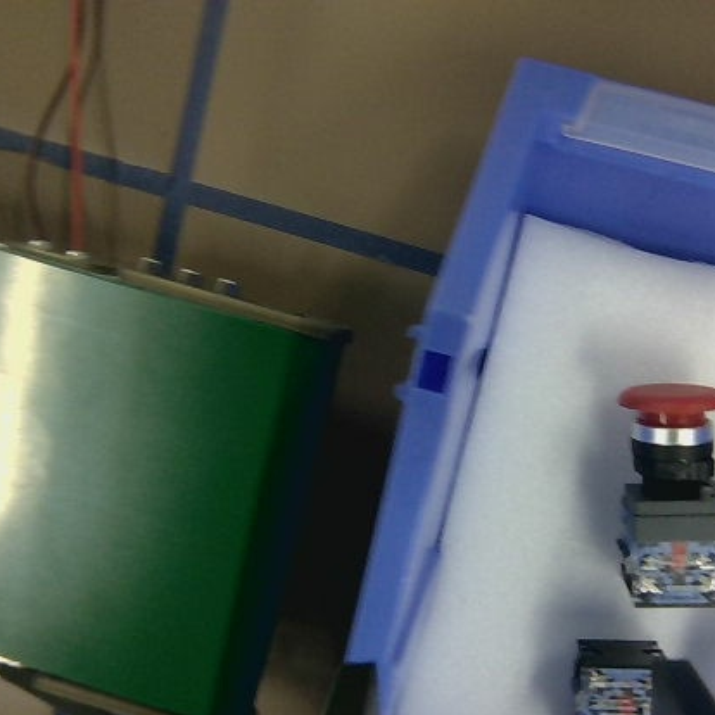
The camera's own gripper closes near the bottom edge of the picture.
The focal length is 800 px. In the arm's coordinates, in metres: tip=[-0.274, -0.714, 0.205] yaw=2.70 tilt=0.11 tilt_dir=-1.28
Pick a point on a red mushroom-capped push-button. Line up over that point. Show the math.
Red mushroom-capped push-button: at (664, 404)
Spot straight below the gripper: (516, 546)
Gap right in the image ~ 0.053 m
Gap up in the image ~ 0.056 m
Image right, in the arm's axes = (cos(yaw), sin(yaw)) = (cos(2.70), sin(2.70)) = (-0.904, 0.427)
Image up, in the arm's axes = (-sin(yaw), cos(yaw)) = (-0.427, -0.904)
Move = gap right * image right + gap up * image up = 0.053 * (-0.904, 0.427) + 0.056 * (-0.427, -0.904) = (-0.072, -0.028) m
Goal = tip + move = (-0.274, -0.714) + (-0.072, -0.028) = (-0.346, -0.742) m
Distance to move = sqrt((-0.072)**2 + (-0.028)**2) = 0.077 m
Lined up to begin with (within 0.02 m)? 0.077 >= 0.02, so no
